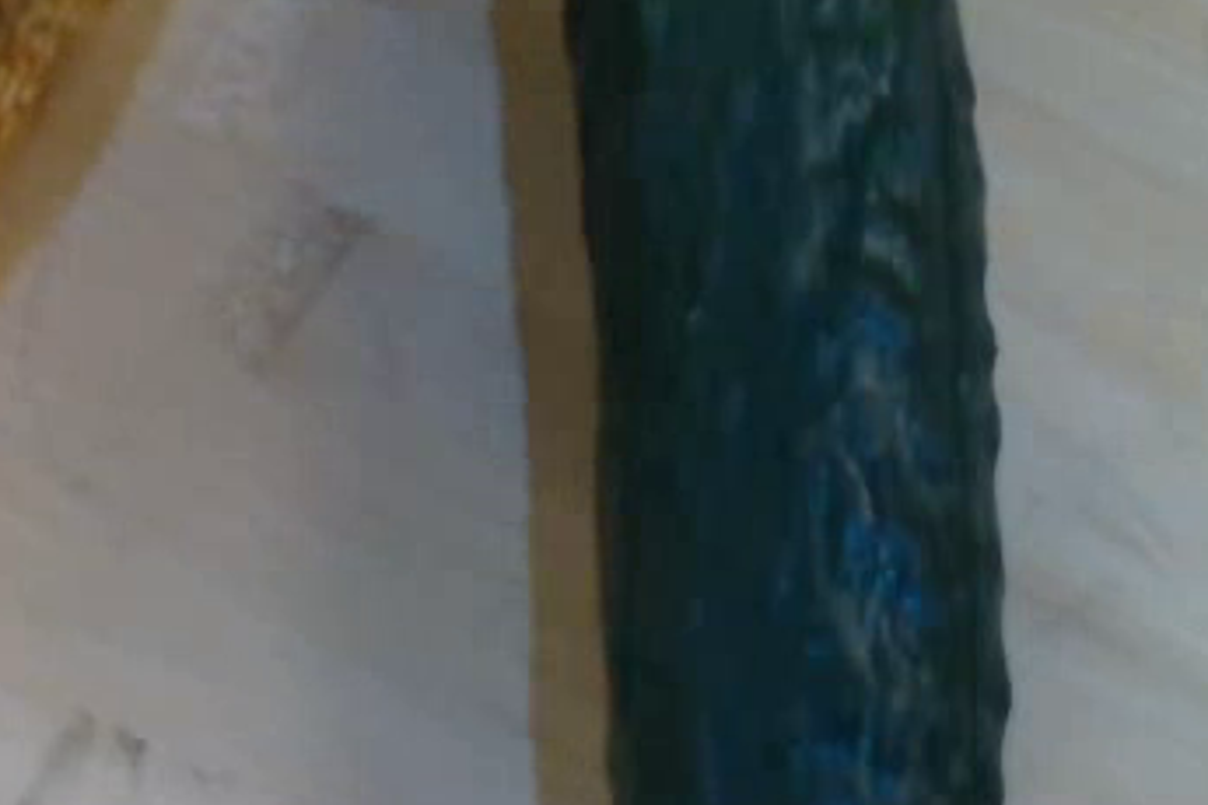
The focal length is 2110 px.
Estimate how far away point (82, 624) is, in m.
0.250
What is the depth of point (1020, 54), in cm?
25.2
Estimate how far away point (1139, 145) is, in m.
0.249
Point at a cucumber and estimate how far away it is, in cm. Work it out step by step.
Pixel: (761, 29)
Endpoints: (602, 563), (997, 540)
Apparent size = √((997 − 602)² + (563 − 540)²) = 396 px
Real size ≈ 3.1 cm
Distance from the camera = focal length × real size ÷ apparent size = 2110 × 3.1 ÷ 396 = 16.5 cm
